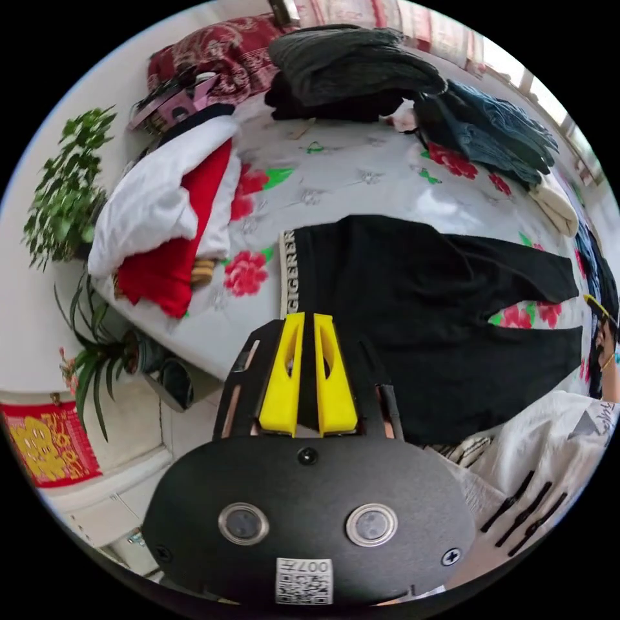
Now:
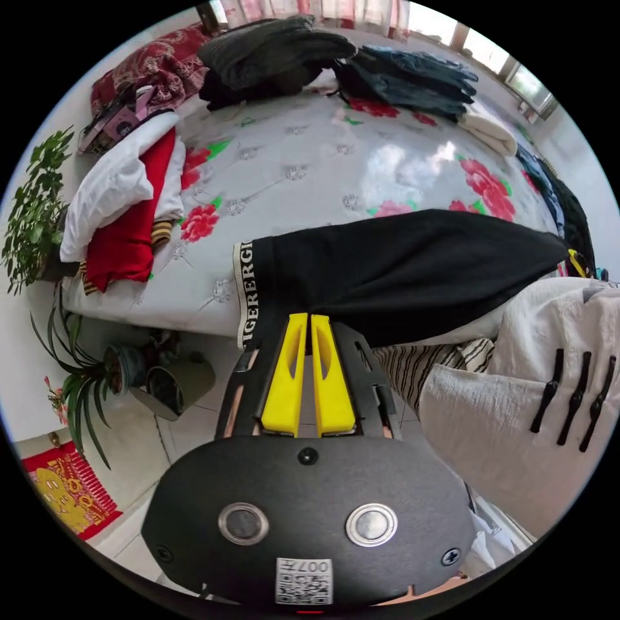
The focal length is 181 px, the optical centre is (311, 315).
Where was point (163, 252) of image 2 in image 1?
[203, 293]
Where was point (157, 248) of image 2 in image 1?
[197, 287]
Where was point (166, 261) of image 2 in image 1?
[205, 306]
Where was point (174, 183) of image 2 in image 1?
[223, 213]
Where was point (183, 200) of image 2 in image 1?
[230, 236]
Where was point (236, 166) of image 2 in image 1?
[296, 210]
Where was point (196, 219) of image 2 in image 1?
[242, 267]
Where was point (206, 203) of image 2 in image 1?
[256, 250]
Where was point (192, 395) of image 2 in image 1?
[202, 393]
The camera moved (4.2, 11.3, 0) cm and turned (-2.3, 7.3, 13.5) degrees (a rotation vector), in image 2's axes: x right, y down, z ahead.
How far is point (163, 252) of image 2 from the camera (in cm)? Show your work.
Same point in image 1: (203, 293)
Lens distortion: too large to triangulate
Depth by eye ≈ 25.0 cm
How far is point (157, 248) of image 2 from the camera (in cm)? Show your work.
Same point in image 1: (197, 287)
Lens distortion: too large to triangulate
Depth by eye ≈ 25.2 cm
